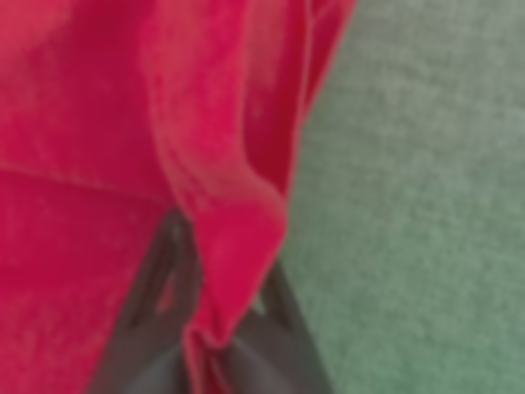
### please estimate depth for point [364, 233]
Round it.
About 4 inches from the camera.

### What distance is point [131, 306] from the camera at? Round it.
I'd say 3 inches.

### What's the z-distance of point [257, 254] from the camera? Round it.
Roughly 3 inches from the viewpoint.

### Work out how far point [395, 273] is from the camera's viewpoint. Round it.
4 inches or so.

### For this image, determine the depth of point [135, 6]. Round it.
Point [135, 6] sits about 3 inches away.

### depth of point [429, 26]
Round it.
Point [429, 26] sits about 4 inches away.

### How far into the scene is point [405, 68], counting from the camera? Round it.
4 inches.

